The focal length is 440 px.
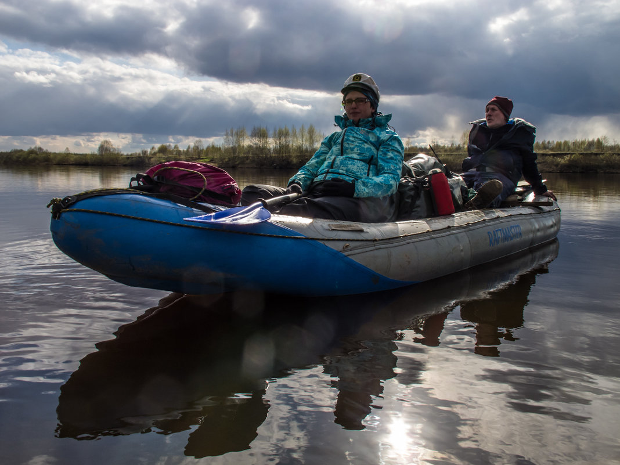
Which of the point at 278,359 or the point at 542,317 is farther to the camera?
the point at 542,317

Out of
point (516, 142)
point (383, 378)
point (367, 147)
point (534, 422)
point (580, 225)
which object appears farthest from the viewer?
point (580, 225)

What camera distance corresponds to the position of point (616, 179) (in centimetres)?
2591

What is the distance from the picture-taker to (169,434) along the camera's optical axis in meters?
2.02

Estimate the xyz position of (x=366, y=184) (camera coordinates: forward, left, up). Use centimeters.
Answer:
(413, -54, 46)

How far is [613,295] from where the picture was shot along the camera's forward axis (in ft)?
14.1

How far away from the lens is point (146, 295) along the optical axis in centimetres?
401

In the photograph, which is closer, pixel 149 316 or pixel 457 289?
pixel 149 316

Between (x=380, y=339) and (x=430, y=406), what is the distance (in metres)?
0.87

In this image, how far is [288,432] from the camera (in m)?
2.06

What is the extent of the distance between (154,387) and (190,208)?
1.24 m

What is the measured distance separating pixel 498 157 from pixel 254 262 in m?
4.88

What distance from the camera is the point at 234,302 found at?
12.3 feet

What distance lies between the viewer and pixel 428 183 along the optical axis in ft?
16.5

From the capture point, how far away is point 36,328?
3146 millimetres

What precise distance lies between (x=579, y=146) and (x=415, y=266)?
172ft

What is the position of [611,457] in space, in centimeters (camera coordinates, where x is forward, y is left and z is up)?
(191, -132, -99)

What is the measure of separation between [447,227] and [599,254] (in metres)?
2.89

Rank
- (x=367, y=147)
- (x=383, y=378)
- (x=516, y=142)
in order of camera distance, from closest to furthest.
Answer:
(x=383, y=378), (x=367, y=147), (x=516, y=142)

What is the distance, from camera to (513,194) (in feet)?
23.3

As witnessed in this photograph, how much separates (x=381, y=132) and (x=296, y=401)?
9.74ft

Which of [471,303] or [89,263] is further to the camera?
[471,303]

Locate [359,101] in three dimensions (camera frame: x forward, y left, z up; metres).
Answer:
(4.38, -0.50, 1.31)
